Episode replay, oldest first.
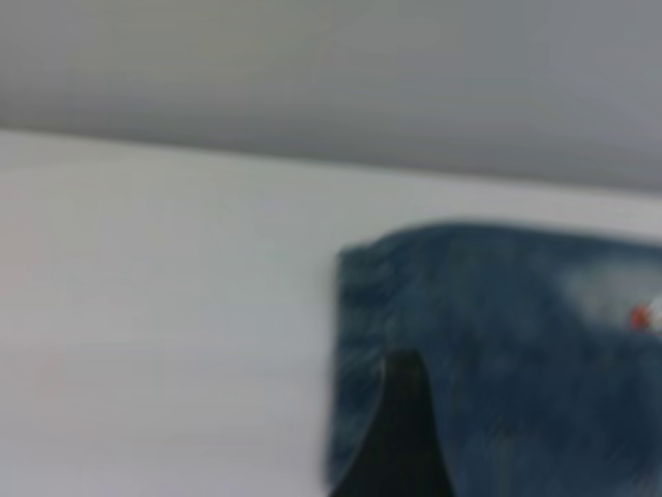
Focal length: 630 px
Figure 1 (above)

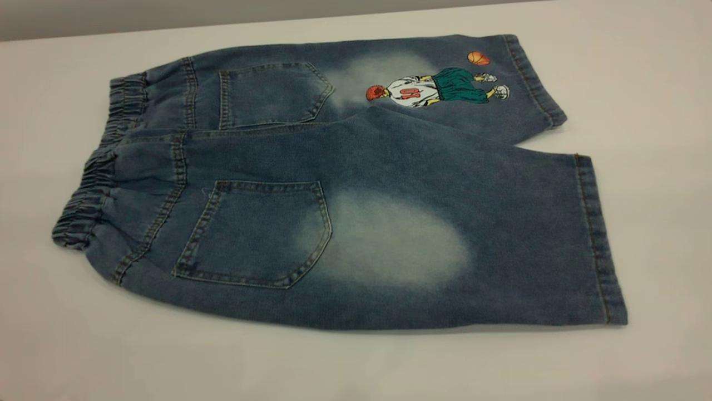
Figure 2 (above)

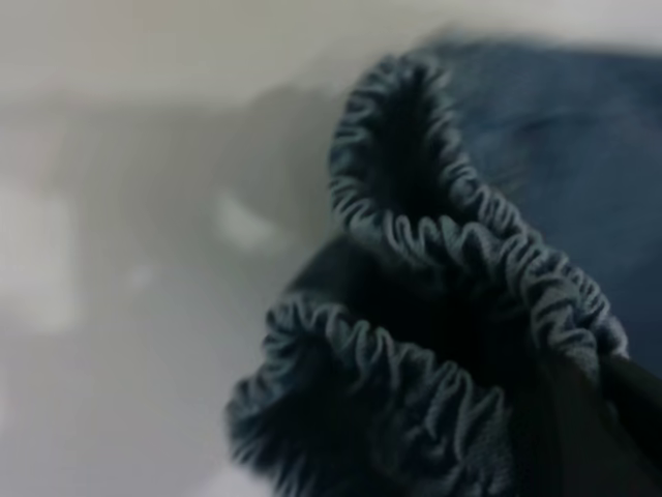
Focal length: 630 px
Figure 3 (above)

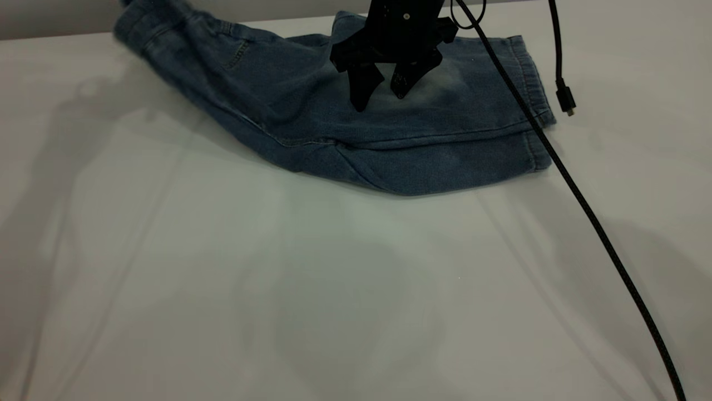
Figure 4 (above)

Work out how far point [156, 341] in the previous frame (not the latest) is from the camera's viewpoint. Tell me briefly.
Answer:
Its depth is about 217 millimeters.
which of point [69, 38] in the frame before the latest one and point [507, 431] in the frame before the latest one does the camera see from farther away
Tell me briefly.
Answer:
Farther: point [69, 38] in the frame before the latest one
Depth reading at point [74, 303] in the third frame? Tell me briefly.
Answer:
Around 208 millimeters.
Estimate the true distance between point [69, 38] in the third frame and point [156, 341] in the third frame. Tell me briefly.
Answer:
I get 102 millimeters.
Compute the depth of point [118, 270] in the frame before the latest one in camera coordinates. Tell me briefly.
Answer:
Depth: 212 millimeters.
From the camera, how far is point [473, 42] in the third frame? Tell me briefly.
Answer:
Roughly 251 millimeters.
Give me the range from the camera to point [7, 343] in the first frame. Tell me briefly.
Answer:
Roughly 548 millimeters.
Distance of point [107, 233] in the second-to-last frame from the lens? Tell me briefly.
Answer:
Estimated at 210 millimeters.
